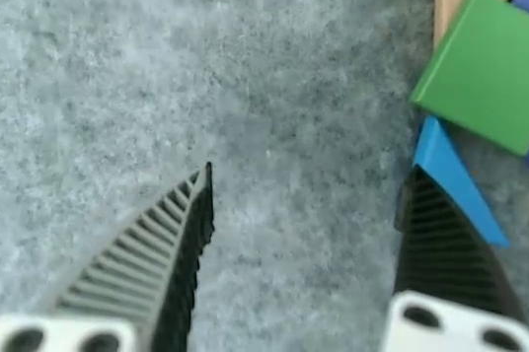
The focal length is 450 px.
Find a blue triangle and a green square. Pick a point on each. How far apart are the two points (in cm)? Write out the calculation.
Blue triangle: at (436, 155), depth: about 13.0 cm
Green square: at (497, 75), depth: about 12.4 cm
Offset in the image plane: about 2.7 cm
Depth offset = 13.0 - 12.4 = 0.6 cm
Straight-line distance = sqrt(offset in the image plane^2 + depth offset^2) = sqrt(2.7^2 + 0.6^2) = 2.8 cm
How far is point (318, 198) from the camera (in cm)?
14.5
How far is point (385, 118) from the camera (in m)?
0.142
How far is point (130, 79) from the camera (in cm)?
14.6
